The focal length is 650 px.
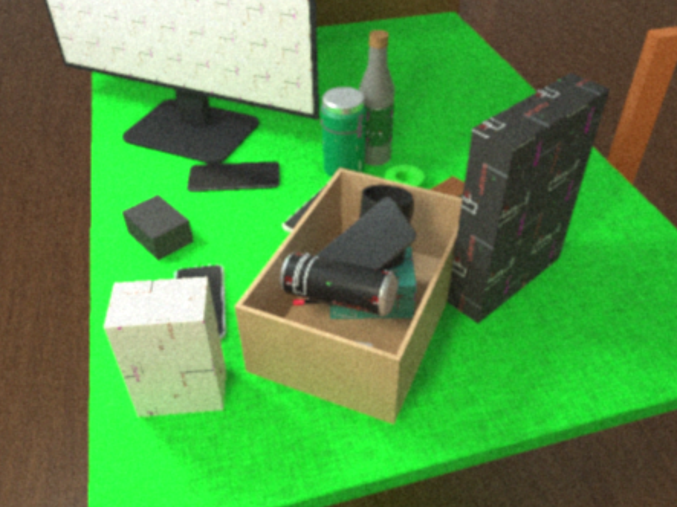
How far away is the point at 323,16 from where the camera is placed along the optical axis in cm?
159.4

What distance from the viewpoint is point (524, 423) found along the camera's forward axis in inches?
30.17

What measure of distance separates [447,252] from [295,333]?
0.220 meters

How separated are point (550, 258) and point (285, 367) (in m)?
0.432

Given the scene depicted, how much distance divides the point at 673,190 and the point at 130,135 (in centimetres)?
199.5

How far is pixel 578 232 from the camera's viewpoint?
1.022 metres

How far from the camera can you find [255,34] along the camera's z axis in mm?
1054

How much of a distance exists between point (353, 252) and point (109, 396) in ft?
1.139

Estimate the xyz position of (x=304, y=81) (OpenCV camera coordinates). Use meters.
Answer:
(-0.055, -0.284, 1.075)

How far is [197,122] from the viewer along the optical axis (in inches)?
48.87

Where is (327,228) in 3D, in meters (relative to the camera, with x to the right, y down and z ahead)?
(-0.016, -0.037, 0.957)

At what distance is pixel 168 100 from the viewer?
1.324 metres

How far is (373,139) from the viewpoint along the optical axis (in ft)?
3.702

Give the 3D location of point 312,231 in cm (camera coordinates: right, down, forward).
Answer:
(-3.6, -3.1, 90.2)

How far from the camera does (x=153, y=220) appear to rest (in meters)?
0.984

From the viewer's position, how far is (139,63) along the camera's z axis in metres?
1.190
